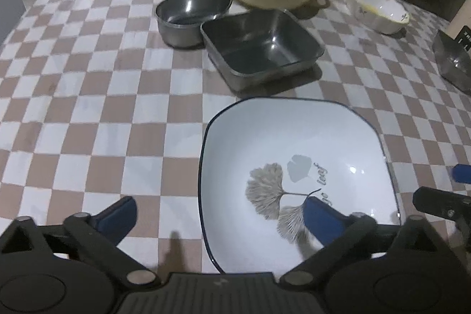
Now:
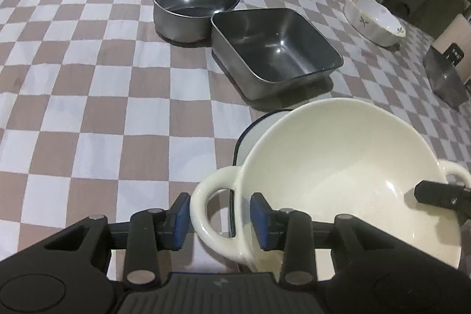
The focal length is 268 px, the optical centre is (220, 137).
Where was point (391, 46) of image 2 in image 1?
[396, 33]
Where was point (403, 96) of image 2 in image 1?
[402, 81]
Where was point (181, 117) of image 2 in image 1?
[177, 108]
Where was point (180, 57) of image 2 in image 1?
[180, 60]
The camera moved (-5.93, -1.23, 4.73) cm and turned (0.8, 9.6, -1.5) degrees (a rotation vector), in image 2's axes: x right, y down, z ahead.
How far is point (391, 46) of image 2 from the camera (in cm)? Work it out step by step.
In image 1: (396, 33)
Lens distortion: too large to triangulate
Estimated depth ≈ 42.5 cm
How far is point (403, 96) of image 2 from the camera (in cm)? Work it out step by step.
In image 1: (402, 81)
Lens distortion: too large to triangulate
Estimated depth ≈ 35.3 cm
